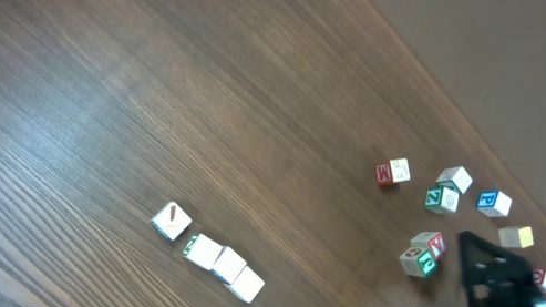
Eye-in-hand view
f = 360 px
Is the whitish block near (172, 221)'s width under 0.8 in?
No.
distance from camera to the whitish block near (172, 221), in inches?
15.0
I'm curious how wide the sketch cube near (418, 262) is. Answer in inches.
1.6
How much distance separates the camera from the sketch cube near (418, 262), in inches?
19.1
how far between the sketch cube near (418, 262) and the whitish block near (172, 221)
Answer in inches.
13.4
